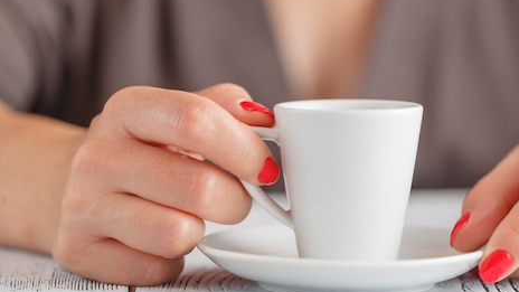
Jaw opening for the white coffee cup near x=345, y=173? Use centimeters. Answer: Approx. 6.6 cm
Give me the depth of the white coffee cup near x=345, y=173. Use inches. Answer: Approx. 22.4 in
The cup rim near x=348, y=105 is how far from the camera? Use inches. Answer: Approx. 24.3 in
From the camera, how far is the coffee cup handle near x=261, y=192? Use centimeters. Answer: Approx. 58.2 cm
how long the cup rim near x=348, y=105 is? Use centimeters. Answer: Approx. 6.5 cm
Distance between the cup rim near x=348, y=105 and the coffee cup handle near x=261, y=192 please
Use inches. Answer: Approx. 2.4 in
